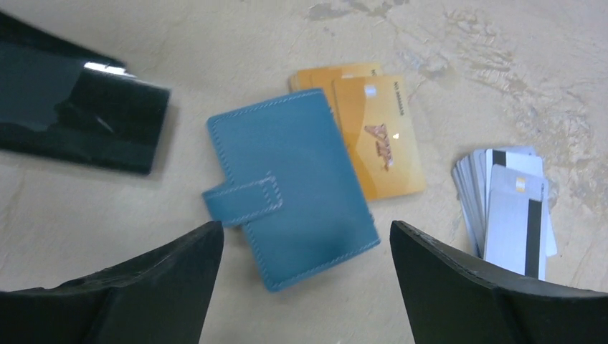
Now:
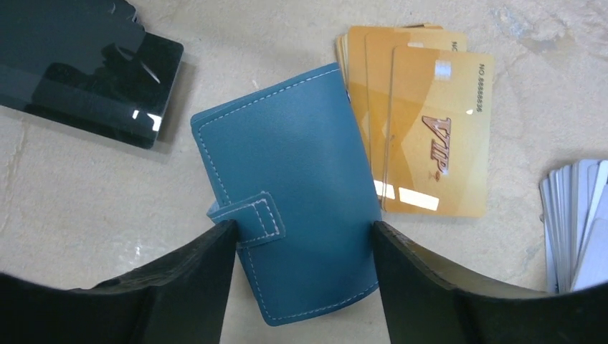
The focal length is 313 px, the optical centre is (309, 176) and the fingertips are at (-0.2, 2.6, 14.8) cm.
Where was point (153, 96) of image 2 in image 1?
[148, 131]
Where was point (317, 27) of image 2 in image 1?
[273, 70]
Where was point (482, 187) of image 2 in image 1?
[419, 170]
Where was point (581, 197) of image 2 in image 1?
[479, 176]
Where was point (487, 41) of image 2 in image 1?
[397, 73]
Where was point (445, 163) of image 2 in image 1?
[389, 156]
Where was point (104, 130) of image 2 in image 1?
[101, 163]
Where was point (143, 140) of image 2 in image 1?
[140, 168]
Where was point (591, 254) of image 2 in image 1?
[492, 216]
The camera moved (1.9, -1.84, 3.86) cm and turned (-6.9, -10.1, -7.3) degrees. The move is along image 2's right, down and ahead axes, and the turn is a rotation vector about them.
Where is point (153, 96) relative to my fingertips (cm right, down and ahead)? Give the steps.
In image 1: (148, 131)
Lens distortion: small
Without the rotation = (148, 131) rotated by (6.9, 10.1, 7.3) degrees = (218, 80)
Shift in x = 218 - 153 = 65 px
Pixels from centre = 218 - 309 = -91 px
Depth = (focal length · move right - pixels from centre · move ahead) / shift = (313 · 1.9 - (-91) · 3.86) / 65 = (594.7 - (-351.26)) / 65 = 945.96 / 65 = 14.6 cm
Right of the camera = (x - centre x) · depth / focal length = (153 - 309) · 14.6 / 313 = -7.3 cm
Down from the camera = (y - centre y) · depth / focal length = (96 - 176) · 14.6 / 313 = -3.7 cm
Offset = (right, down, depth) - fingertips = (-7.3, -3.7, 14.6) - (-0.2, 2.6, 14.8) = (-7.1, -6.3, -0.2) cm
Between the fingers? no
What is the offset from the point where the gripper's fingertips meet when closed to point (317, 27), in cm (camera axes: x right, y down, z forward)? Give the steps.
In image 1: (273, 70)
Lens distortion: small
Without the rotation = (273, 70) rotated by (6.9, 10.1, 7.3) degrees = (345, 26)
Shift in x = 345 - 317 = 28 px
Pixels from centre = 345 - 309 = 36 px
Depth = (focal length · move right - pixels from centre · move ahead) / shift = (313 · 1.9 - 36 · 3.86) / 28 = (594.7 - 138.96) / 28 = 455.74 / 28 = 16.3 cm
Right of the camera = (x - centre x) · depth / focal length = (317 - 309) · 16.3 / 313 = 0.4 cm
Down from the camera = (y - centre y) · depth / focal length = (27 - 176) · 16.3 / 313 = -7.8 cm
Offset = (right, down, depth) - fingertips = (0.4, -7.8, 16.3) - (-0.2, 2.6, 14.8) = (0.6, -10.4, 1.5) cm
Between the fingers? no
